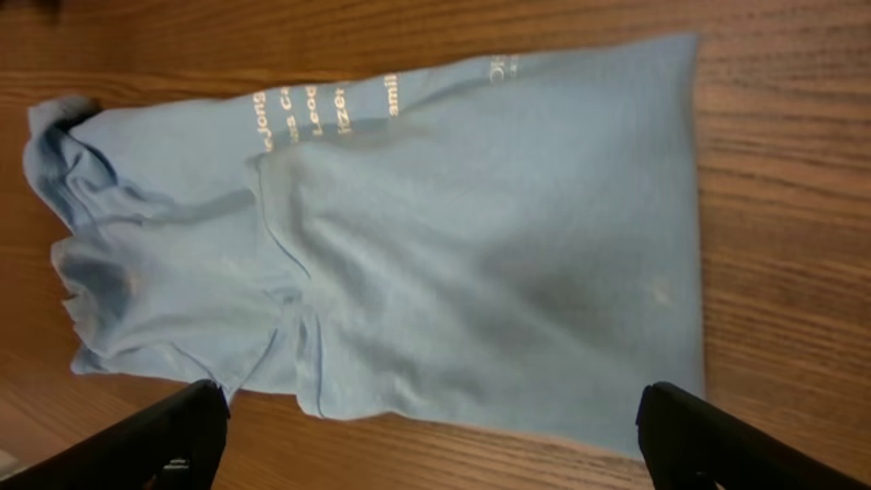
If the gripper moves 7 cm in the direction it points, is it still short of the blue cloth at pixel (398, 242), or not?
Yes
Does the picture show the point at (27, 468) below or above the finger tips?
In the picture, the point at (27, 468) is below the finger tips.
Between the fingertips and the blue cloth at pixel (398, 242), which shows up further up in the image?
The blue cloth at pixel (398, 242) is further up in the image.
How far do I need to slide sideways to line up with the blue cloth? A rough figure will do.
Relative to the jaws, the side-to-side position of the blue cloth is 2 cm left.
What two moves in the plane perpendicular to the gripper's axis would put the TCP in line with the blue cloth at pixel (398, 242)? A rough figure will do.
The sideways and vertical offset from the gripper's axis to the blue cloth at pixel (398, 242) is 2 cm left and 2 cm down.
